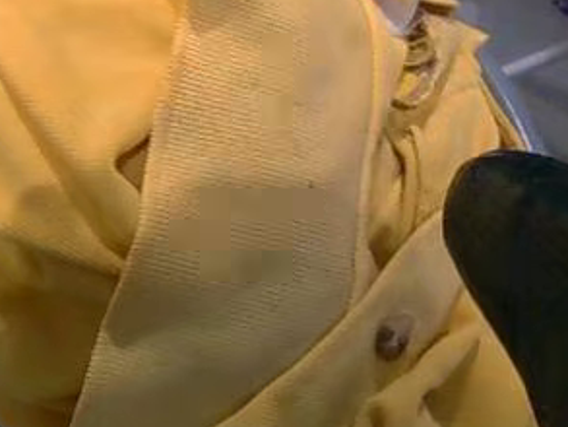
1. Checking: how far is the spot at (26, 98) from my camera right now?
The spot at (26, 98) sits about 190 mm away.
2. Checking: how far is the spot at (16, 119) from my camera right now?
The spot at (16, 119) sits about 191 mm away.
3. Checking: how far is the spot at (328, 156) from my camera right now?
The spot at (328, 156) sits about 213 mm away.
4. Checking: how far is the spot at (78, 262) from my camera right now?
The spot at (78, 262) sits about 187 mm away.
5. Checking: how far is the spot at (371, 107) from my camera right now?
The spot at (371, 107) sits about 226 mm away.
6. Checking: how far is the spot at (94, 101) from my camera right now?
The spot at (94, 101) sits about 192 mm away.
